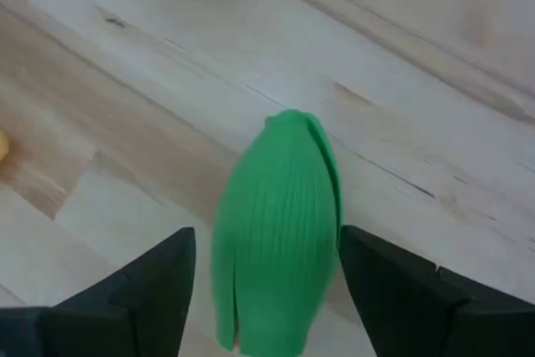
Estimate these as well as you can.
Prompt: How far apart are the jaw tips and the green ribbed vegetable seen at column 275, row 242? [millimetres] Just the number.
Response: 6

